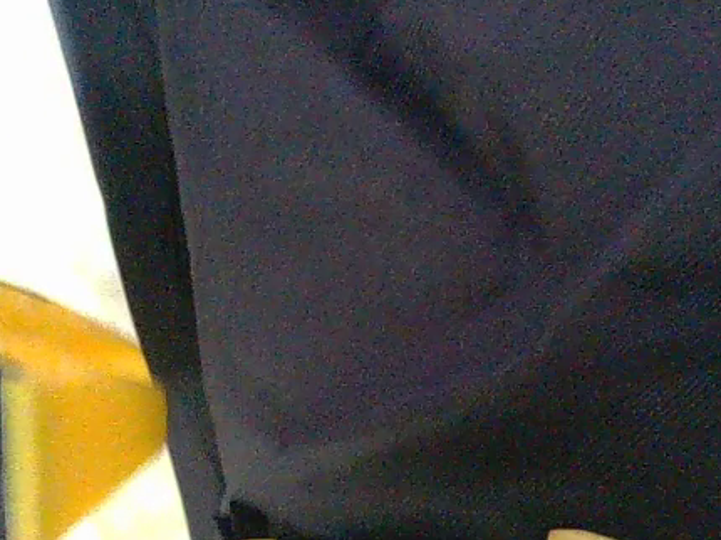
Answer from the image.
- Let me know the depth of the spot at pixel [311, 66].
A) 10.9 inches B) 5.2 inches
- B) 5.2 inches
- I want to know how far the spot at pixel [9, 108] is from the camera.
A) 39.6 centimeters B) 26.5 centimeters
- B) 26.5 centimeters
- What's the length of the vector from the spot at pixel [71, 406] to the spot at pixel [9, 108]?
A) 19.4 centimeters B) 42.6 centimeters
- A) 19.4 centimeters
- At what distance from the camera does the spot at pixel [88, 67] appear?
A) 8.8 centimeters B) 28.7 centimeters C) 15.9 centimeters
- C) 15.9 centimeters
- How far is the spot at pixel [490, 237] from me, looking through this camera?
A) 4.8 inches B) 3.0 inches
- A) 4.8 inches
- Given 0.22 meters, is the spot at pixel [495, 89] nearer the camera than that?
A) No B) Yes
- B) Yes
